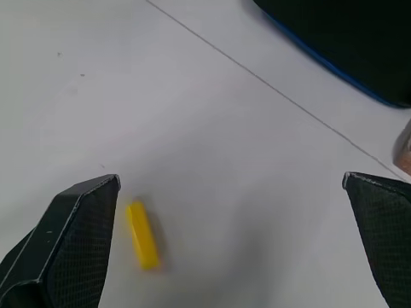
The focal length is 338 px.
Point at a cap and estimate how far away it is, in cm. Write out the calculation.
Pixel: (140, 235)
Edge pixels: (132, 237), (154, 232)
Span in the image = √((154 − 132)² + (237 − 232)²) = 23 px
True span ≈ 1.2 cm
Distance from the camera = focal length × true span ÷ span in the image = 338 × 1.2 ÷ 23 = 17.6 cm
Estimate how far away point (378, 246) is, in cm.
8.6
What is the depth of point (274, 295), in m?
0.169
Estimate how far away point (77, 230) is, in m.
0.071
